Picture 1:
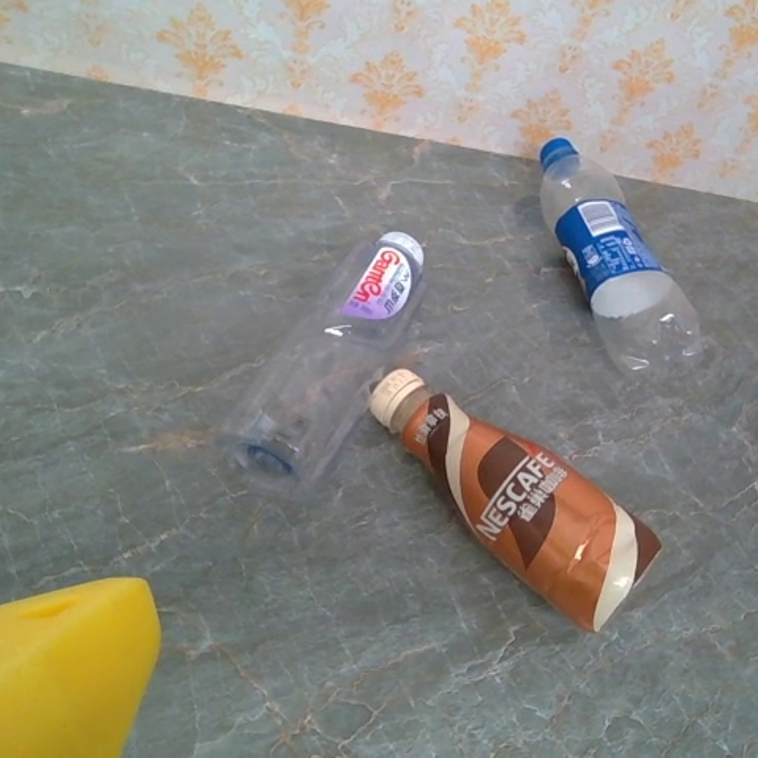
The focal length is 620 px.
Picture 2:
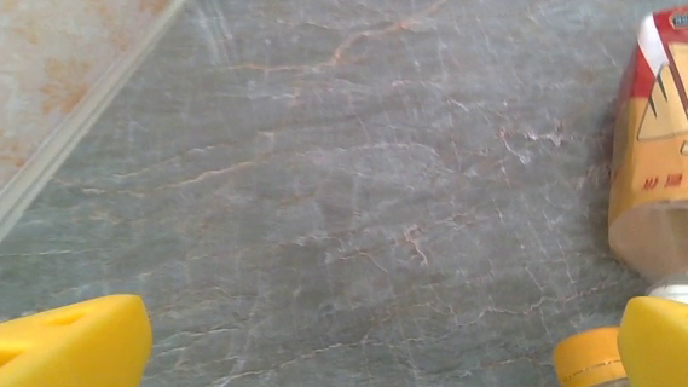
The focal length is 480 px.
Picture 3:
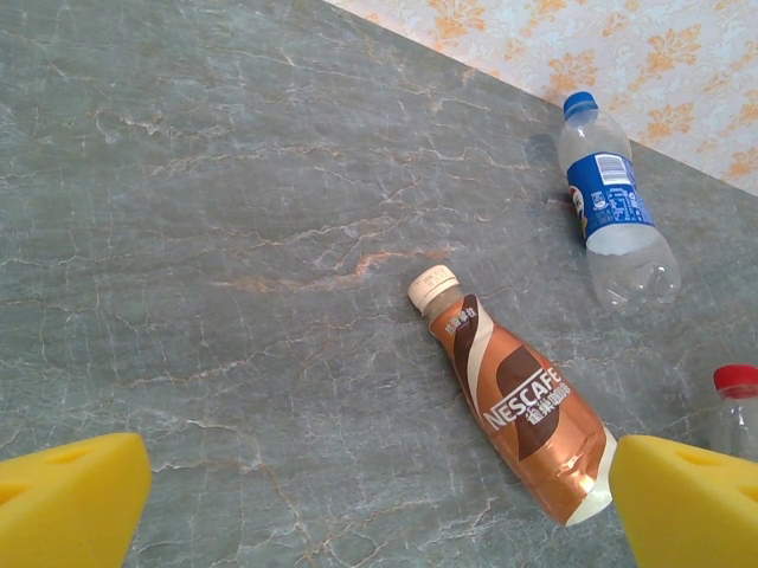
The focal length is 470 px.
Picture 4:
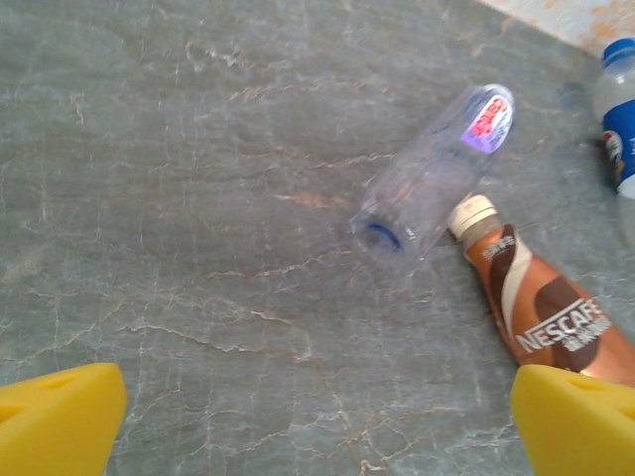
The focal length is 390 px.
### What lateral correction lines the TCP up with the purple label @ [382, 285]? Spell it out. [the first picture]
Five centimetres left.

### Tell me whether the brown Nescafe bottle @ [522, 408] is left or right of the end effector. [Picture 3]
Right.

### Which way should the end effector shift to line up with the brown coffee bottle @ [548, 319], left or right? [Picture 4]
Right.

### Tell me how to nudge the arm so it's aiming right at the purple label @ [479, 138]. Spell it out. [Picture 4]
Ten centimetres right and two centimetres up.

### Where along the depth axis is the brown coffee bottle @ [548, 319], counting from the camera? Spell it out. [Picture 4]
Twenty-two centimetres.

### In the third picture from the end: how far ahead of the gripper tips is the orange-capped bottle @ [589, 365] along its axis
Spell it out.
Four centimetres.

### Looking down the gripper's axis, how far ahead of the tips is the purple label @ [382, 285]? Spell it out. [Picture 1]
Twenty-six centimetres.

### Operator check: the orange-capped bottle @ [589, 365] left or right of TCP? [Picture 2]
Right.

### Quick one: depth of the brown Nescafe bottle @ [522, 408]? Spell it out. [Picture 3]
Twenty-six centimetres.

